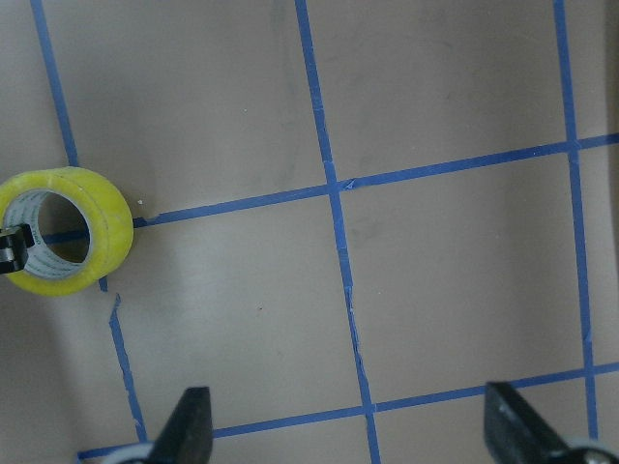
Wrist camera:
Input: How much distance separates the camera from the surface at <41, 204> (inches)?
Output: Around 17.5 in.
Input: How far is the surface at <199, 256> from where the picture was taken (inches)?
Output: Around 17.9 in.
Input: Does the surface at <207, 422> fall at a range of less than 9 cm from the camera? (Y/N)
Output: N.
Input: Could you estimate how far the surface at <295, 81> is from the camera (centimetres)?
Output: Around 42.6 cm.
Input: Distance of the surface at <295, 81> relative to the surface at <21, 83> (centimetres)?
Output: Around 26.2 cm.
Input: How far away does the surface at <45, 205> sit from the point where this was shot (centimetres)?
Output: Around 44.6 cm.
